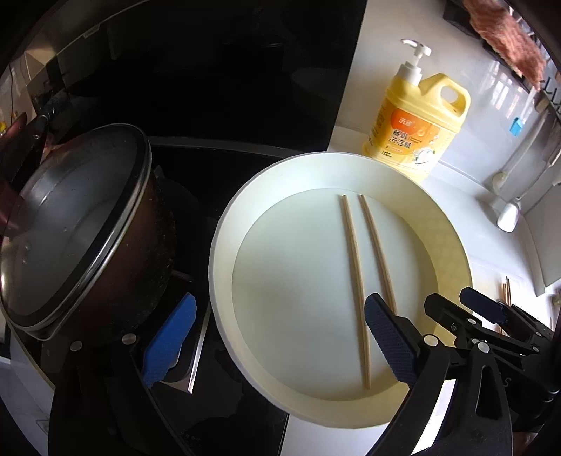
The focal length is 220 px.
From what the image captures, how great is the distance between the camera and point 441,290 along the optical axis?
21.8cm

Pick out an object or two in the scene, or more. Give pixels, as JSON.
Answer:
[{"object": "lidded dark pot", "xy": [81, 232]}]

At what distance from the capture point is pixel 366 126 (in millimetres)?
348

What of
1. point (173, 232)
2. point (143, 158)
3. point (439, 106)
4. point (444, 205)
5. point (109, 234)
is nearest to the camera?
point (109, 234)

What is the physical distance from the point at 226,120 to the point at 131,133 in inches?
8.41

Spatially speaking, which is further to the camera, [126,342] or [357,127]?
[357,127]

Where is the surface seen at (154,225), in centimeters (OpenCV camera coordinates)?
(-8.7, -0.7, 13.0)

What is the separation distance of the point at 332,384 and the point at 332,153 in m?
0.251

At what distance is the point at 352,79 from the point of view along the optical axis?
27.7 cm

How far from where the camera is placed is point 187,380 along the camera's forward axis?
0.539ft

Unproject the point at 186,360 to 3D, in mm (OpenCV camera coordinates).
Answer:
(-95, 126, 174)

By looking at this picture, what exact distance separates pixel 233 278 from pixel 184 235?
66 millimetres

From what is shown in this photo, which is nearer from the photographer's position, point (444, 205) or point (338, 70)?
point (338, 70)

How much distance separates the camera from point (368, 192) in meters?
0.277

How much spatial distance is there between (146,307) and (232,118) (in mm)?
294

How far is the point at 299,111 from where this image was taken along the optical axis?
27.7 centimetres

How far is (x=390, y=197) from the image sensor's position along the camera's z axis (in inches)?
10.53

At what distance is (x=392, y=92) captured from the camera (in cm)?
22.0
